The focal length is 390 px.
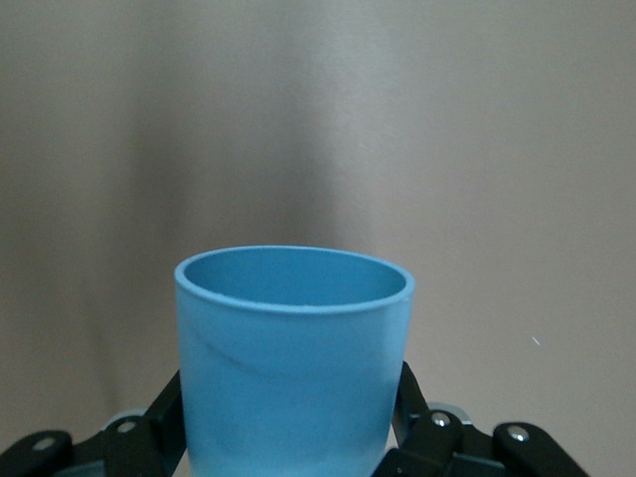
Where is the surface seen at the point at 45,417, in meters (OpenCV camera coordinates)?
(-0.164, 0.106, 0.228)

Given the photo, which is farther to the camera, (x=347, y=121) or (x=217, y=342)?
(x=347, y=121)

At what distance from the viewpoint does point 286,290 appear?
16.8 cm

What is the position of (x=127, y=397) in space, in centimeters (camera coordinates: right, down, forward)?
(-11.7, 9.6, 23.1)

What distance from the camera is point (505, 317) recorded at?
244mm

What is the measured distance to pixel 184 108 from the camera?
264 mm

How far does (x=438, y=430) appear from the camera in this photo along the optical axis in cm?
10.7

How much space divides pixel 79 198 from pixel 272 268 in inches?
6.67

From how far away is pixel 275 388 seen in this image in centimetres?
10.1

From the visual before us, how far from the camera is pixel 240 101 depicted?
0.265 m

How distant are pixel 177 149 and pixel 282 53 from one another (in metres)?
0.101

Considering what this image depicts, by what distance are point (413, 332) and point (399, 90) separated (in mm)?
164

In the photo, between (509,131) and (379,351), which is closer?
(379,351)

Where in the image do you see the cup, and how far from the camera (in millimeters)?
(293, 357), 99 millimeters

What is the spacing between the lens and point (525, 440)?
0.099 meters

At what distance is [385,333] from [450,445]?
1.31 inches

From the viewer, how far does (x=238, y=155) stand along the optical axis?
0.259 metres

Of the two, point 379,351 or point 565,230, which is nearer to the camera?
point 379,351
